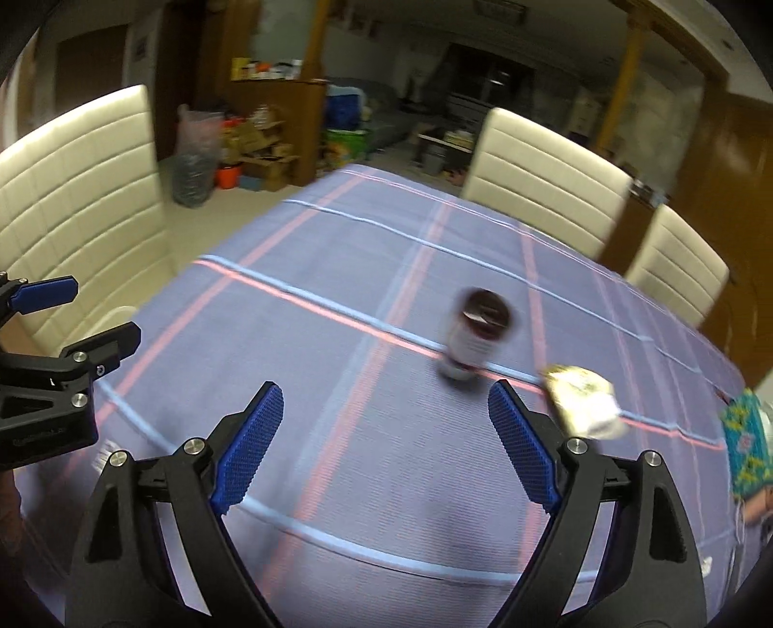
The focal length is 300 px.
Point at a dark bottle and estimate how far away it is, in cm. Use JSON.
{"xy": [475, 333], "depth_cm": 18.6}
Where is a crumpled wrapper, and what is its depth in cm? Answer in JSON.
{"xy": [581, 400], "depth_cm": 20.0}
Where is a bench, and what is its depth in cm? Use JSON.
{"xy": [367, 300], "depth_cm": 27.4}
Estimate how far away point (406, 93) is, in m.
4.669
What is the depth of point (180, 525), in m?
0.040
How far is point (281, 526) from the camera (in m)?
0.128
